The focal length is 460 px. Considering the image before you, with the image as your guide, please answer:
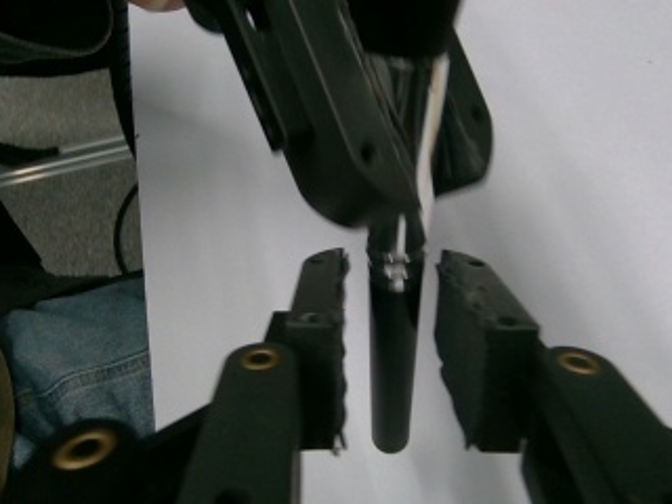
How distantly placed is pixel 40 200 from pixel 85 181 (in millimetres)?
107

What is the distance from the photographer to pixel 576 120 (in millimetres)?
248

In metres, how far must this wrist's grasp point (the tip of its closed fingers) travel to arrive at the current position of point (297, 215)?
0.128

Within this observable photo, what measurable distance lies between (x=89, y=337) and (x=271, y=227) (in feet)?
0.584

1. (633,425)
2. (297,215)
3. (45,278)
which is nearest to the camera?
(633,425)

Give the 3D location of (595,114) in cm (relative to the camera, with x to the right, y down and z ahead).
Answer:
(14.4, -7.6, 24.9)

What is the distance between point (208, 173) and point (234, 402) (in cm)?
21.0

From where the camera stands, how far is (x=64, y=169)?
1110 millimetres

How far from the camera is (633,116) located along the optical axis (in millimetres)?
246

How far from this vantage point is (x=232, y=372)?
0.214 ft

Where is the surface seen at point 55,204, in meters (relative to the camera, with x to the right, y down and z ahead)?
(-0.645, -0.109, 1.059)

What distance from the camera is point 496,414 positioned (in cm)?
7.2

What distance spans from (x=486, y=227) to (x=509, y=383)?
0.159m

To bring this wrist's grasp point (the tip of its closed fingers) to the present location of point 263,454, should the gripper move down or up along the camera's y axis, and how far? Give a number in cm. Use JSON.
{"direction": "down", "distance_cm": 1.6}

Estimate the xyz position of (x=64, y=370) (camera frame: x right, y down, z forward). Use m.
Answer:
(-0.180, 0.079, 0.304)

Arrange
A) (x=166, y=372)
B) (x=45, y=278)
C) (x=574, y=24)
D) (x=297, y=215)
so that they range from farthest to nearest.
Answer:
1. (x=45, y=278)
2. (x=574, y=24)
3. (x=297, y=215)
4. (x=166, y=372)

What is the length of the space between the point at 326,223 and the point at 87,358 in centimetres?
20.0

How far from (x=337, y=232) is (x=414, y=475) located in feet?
0.371

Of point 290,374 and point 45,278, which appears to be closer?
point 290,374

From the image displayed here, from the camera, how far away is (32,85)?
4.161ft

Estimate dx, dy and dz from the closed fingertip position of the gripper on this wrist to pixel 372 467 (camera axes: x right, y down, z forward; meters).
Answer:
(0.003, 0.075, 0.060)

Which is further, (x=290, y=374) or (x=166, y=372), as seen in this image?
(x=166, y=372)

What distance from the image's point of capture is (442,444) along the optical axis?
6.84 inches

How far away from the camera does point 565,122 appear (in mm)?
248

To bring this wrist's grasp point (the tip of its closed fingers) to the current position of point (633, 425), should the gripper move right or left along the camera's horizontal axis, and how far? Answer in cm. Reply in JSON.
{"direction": "right", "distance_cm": 2.5}

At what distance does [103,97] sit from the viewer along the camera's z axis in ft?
3.974

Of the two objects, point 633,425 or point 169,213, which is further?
point 169,213
